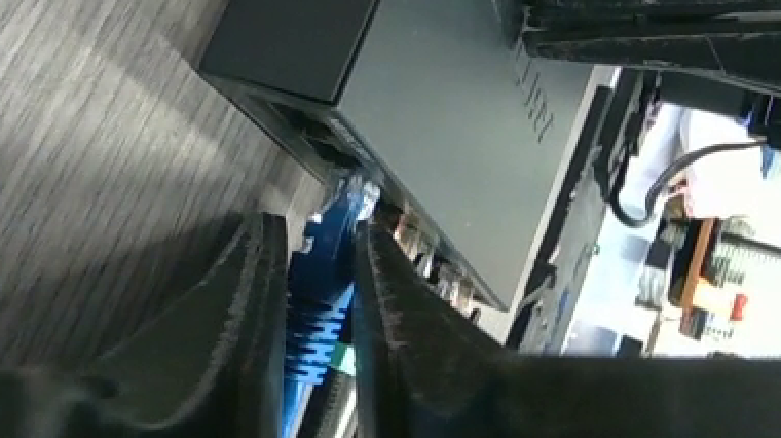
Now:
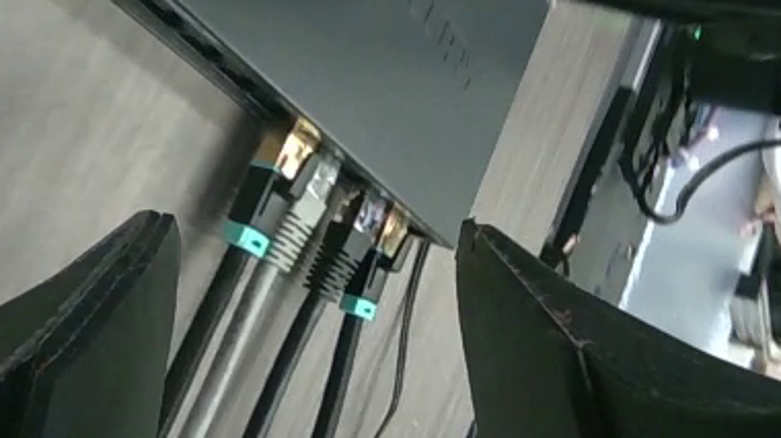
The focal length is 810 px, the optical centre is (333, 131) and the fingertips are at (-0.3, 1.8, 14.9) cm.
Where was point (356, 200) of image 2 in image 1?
[428, 276]
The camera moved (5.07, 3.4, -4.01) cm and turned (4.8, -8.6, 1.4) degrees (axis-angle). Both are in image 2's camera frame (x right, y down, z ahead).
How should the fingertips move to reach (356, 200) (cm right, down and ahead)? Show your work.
In image 1: (428, 276)
Lens distortion: small
Corrected for the turn = (428, 276) rotated by (-4.8, 8.6, -1.4) degrees = (562, 349)
Shift in x = 562 − 356 = 206 px
Pixels from centre = 562 − 333 = 229 px
Depth = (focal length × move right − pixels from centre × move ahead) ÷ shift = (810 × 5.07 − 229 × (-4.01)) ÷ 206 = (4106.7 − (-918.29)) ÷ 206 = 5024.99 ÷ 206 = 24.4 cm
Right of the camera = (x − centre x) × depth ÷ focal length = (356 − 333) × 24.4 ÷ 810 = 0.7 cm
Down from the camera = (y − centre y) × depth ÷ focal length = (200 − 131) × 24.4 ÷ 810 = 2.1 cm
From the fingertips = (right, down, depth) − fingertips = (0.7, 2.1, 24.4) − (-0.3, 1.8, 14.9) = (1.0, 0.3, 9.5) cm
Would the fingertips close on that exact spot? no
